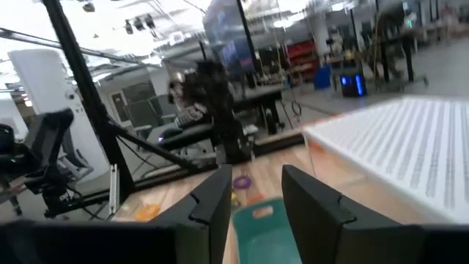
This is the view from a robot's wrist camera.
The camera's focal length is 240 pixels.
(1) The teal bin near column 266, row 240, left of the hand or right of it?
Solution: right
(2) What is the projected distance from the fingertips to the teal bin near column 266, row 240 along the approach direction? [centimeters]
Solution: 19.6 centimeters
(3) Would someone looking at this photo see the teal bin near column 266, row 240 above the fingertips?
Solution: no
